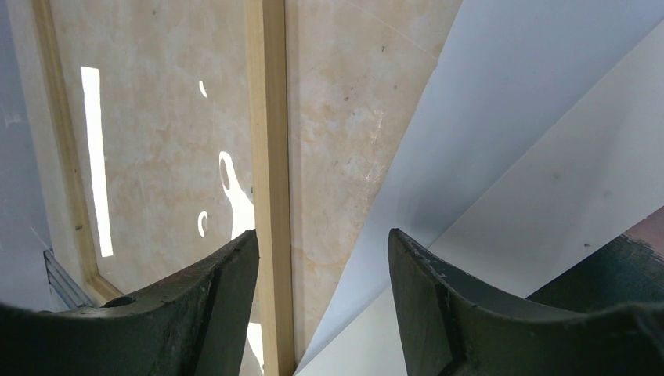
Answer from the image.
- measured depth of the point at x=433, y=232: 0.148 metres
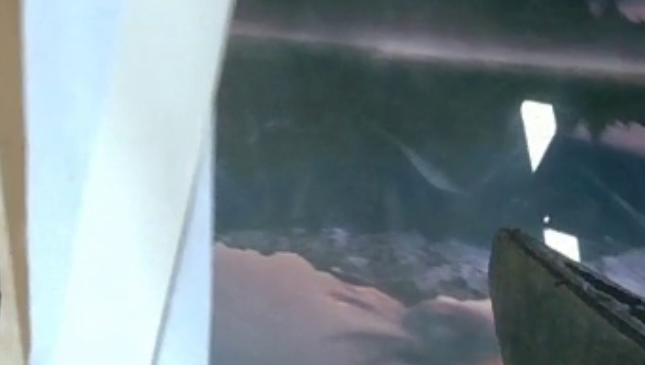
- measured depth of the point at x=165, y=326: 0.258 metres
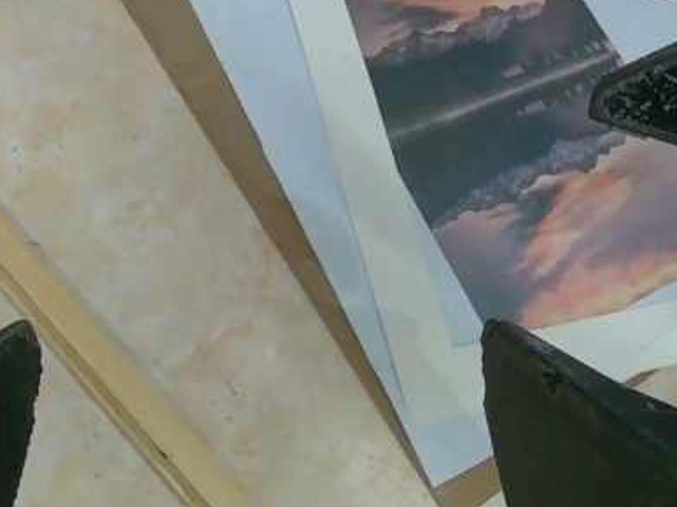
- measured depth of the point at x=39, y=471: 0.350 metres
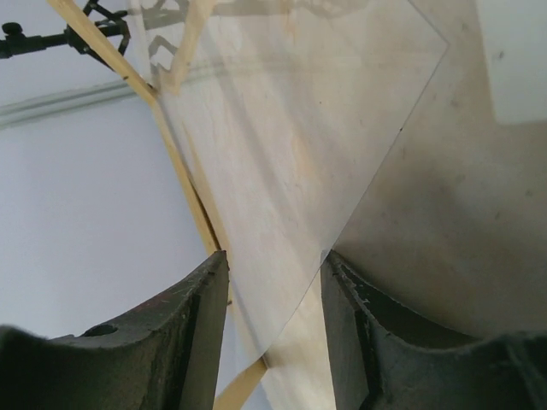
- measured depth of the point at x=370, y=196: 0.103 metres
